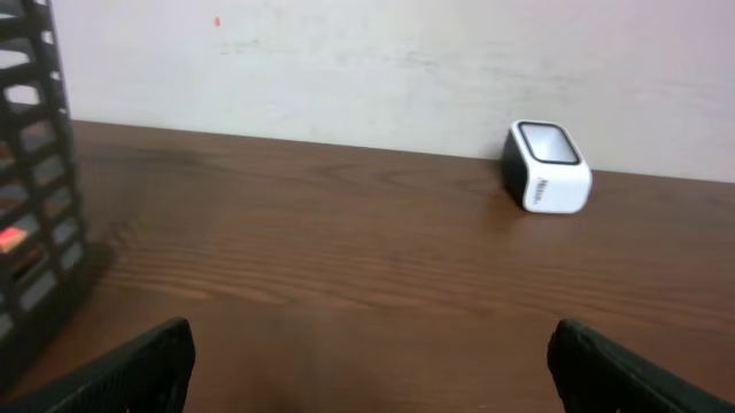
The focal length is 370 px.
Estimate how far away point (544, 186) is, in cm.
47.2
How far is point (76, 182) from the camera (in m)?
0.254
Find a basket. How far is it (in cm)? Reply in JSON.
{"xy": [28, 172], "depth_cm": 20.8}
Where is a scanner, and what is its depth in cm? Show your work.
Pixel: (547, 169)
Endpoints: (499, 165), (589, 168)
Span in the image = sqrt((589 - 499)**2 + (168 - 165)**2) = 90 px
Physical span ~ 12.4 cm
Distance = focal length * physical span / span in the image = 370 * 12.4 / 90 = 51.0 cm
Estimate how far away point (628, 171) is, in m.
0.639
